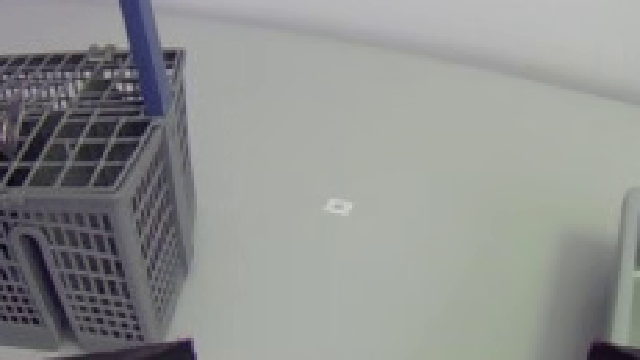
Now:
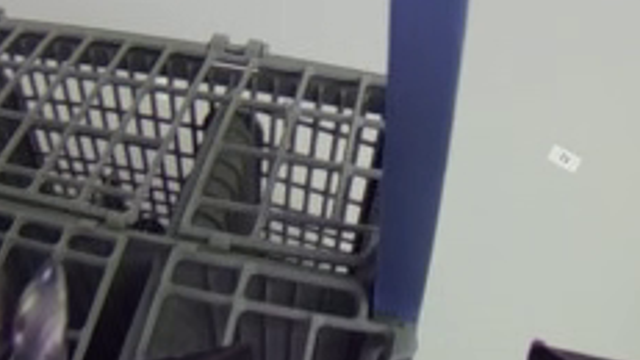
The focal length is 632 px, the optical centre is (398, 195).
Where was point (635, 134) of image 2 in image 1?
[403, 171]
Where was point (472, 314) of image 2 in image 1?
[268, 336]
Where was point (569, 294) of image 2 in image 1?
[349, 306]
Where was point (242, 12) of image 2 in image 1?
hidden
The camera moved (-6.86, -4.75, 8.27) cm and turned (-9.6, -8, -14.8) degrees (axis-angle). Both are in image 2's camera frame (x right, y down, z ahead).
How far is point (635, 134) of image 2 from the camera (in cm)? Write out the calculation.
In image 1: (403, 171)
Lens distortion: too large to triangulate
Depth by eye ≈ 38.8 cm
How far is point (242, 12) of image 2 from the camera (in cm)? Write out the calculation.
In image 1: hidden, so can't triangulate
Depth by eye ≈ 40.0 cm
